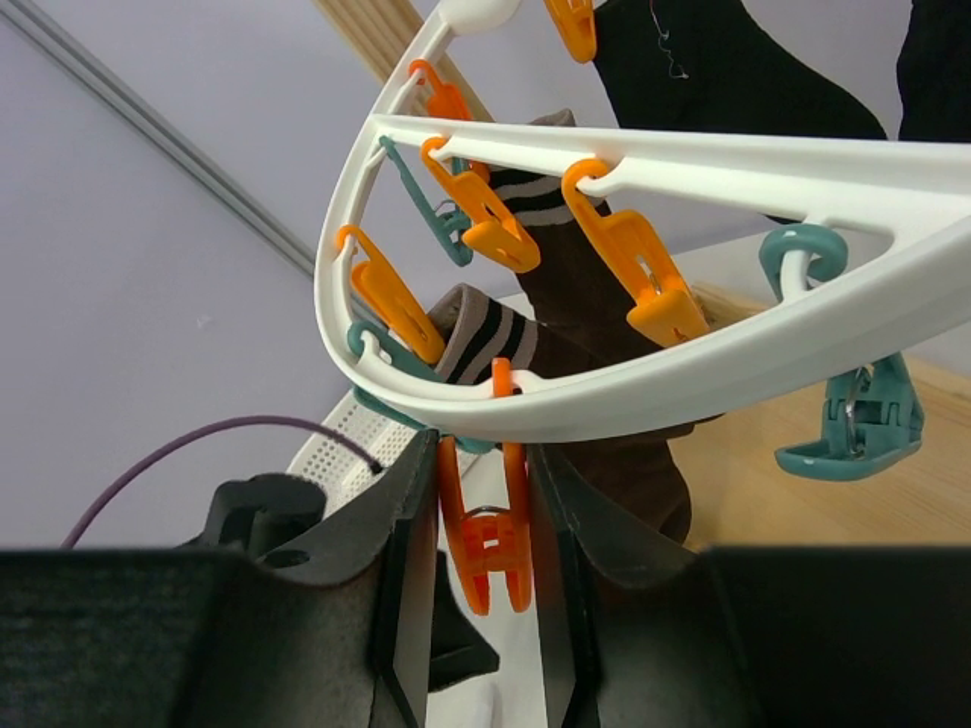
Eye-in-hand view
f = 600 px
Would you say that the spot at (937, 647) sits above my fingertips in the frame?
no

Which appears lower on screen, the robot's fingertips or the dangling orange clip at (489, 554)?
the dangling orange clip at (489, 554)

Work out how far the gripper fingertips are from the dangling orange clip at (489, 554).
2.6 cm

